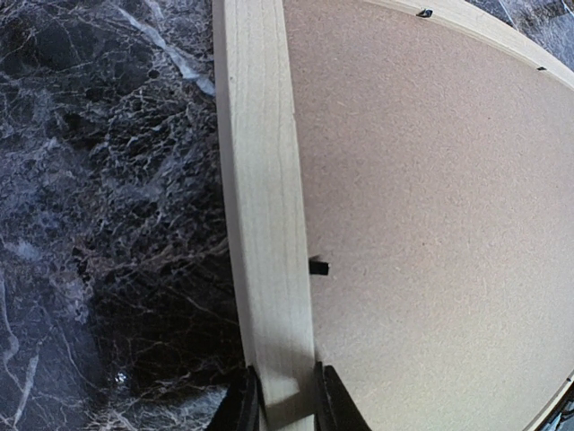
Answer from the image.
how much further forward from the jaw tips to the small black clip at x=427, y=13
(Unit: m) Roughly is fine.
0.08
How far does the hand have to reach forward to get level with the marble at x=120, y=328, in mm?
6
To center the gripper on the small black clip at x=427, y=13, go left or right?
right
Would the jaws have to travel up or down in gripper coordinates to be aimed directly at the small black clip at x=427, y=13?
up
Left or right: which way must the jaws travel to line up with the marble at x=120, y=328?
left
